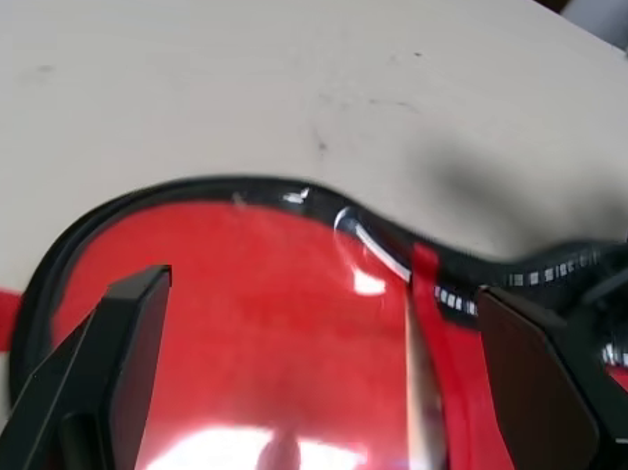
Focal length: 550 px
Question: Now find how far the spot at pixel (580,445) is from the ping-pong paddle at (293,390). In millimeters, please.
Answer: 149 mm.

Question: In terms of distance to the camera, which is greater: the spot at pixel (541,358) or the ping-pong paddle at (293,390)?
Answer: The ping-pong paddle at (293,390).

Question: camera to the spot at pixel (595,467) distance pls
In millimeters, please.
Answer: 81 mm.

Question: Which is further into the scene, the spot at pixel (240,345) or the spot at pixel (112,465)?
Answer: The spot at pixel (240,345).

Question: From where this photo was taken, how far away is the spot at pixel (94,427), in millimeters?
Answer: 74 mm.

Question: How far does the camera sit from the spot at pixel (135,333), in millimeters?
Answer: 94 mm.

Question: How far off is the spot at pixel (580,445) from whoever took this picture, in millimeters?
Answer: 84 mm.

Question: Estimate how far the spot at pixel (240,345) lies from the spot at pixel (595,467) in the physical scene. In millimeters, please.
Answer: 162 mm.

